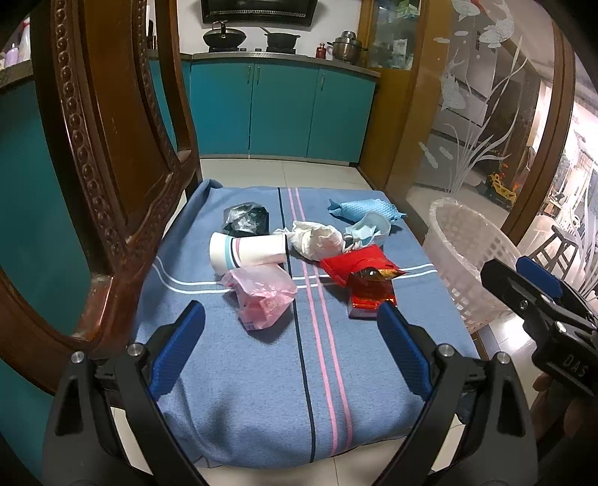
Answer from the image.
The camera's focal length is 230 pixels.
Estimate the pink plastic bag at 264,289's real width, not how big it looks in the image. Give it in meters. About 0.057 meters
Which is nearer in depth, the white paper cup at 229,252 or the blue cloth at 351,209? The white paper cup
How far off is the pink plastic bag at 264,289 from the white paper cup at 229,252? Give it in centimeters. About 7.2 centimeters
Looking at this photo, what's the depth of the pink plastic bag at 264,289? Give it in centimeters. About 19.6 centimeters
